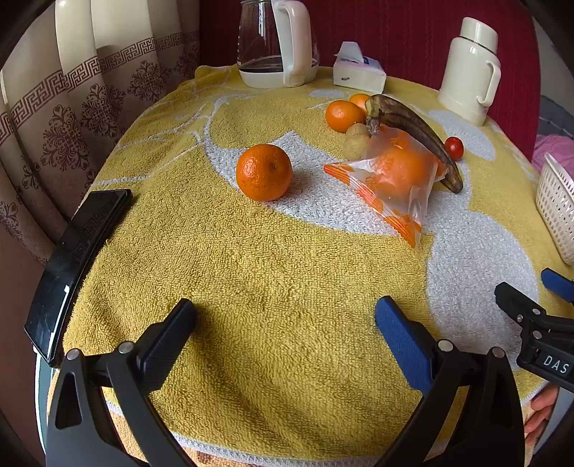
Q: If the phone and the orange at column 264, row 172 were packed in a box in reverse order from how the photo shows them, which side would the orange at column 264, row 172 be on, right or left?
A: left
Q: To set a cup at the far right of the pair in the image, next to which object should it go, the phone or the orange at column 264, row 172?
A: the orange
